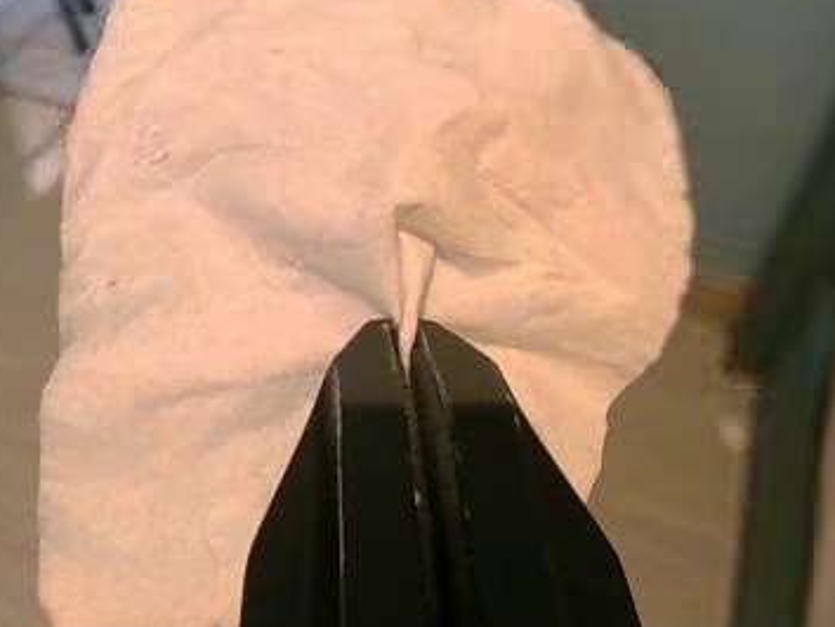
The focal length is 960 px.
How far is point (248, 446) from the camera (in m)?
0.117
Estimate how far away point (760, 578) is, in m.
0.867
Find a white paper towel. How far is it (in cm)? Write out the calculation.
Location: (331, 142)
Opposite edges: (62, 294), (680, 294)
Apparent span = 680 - 62 = 618 px
Physical span ~ 8.8 cm
Depth = focal length * physical span / apparent span = 960 * 8.8 / 618 = 13.7 cm
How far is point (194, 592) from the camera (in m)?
0.115
